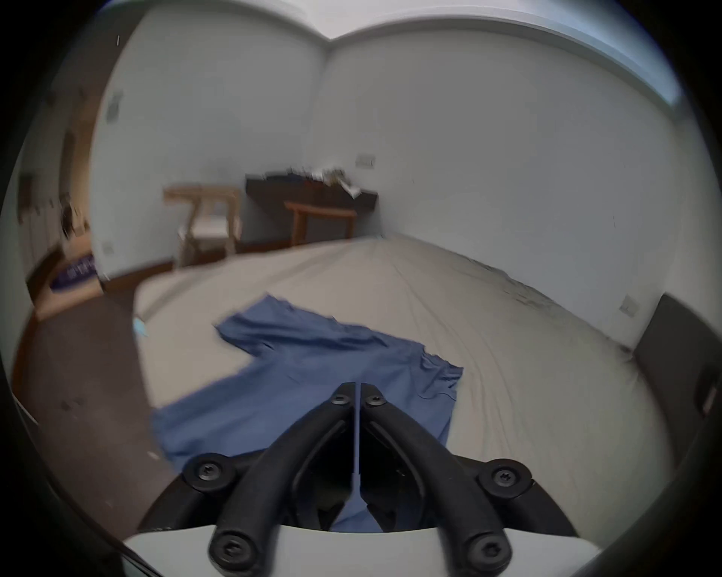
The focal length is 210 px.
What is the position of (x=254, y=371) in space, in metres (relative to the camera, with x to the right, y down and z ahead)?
(-0.150, 0.114, 0.261)

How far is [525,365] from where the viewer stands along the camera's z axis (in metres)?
0.41

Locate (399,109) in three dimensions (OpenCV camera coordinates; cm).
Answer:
(27.7, -132.3, 119.1)

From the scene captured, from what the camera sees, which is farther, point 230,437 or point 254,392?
point 254,392

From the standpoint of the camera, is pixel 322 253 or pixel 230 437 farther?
pixel 322 253

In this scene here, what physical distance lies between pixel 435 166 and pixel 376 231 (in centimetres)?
65.5

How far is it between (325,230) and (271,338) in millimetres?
1198

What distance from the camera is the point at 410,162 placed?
1297mm

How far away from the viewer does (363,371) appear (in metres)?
0.32

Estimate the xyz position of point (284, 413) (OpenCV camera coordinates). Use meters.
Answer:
(-0.093, 0.150, 0.220)

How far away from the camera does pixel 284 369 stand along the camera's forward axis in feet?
0.95

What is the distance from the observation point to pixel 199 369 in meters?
0.24

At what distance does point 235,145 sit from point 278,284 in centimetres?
154.7

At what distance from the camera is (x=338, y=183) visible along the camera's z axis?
1189mm

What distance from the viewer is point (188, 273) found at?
0.46 meters

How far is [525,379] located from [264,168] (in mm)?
2109

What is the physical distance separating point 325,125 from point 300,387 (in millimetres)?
2090

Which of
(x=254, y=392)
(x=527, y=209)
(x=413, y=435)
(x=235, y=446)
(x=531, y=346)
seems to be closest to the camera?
(x=413, y=435)

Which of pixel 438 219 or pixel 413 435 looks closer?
pixel 413 435

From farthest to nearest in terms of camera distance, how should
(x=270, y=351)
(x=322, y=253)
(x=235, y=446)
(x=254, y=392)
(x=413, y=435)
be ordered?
(x=322, y=253) > (x=270, y=351) > (x=254, y=392) > (x=235, y=446) > (x=413, y=435)

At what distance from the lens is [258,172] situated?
1.52 m

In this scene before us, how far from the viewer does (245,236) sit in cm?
168.1

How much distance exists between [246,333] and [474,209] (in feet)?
4.46
